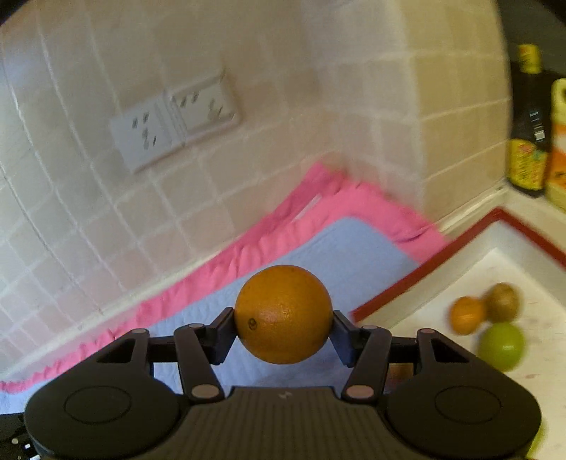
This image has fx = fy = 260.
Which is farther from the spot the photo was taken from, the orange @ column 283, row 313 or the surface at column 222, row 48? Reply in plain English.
Of the orange @ column 283, row 313 and the surface at column 222, row 48, the one farther from the camera is the surface at column 222, row 48.
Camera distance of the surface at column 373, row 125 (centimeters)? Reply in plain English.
The camera sees the surface at column 373, row 125 at a depth of 30.8 cm.
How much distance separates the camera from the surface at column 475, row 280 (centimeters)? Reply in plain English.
Seen from the camera, the surface at column 475, row 280 lies at a depth of 25.2 cm.
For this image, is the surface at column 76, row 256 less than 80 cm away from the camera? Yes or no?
Yes
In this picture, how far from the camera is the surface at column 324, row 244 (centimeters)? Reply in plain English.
Seen from the camera, the surface at column 324, row 244 lies at a depth of 39.0 cm.
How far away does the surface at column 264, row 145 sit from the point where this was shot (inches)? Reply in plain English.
The camera sees the surface at column 264, row 145 at a depth of 14.9 in.
